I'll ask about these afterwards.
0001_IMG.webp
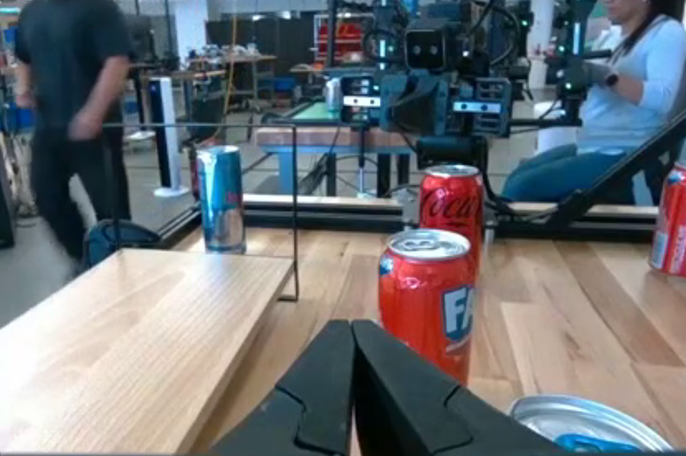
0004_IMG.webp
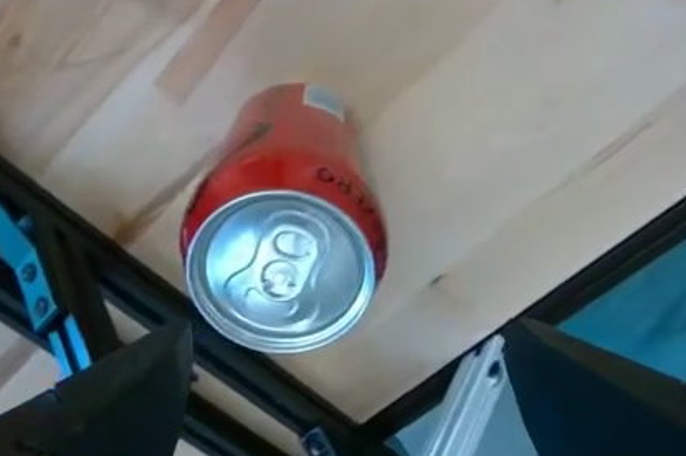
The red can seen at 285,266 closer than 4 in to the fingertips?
yes

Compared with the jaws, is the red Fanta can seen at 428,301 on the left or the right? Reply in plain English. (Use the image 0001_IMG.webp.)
My answer: right.

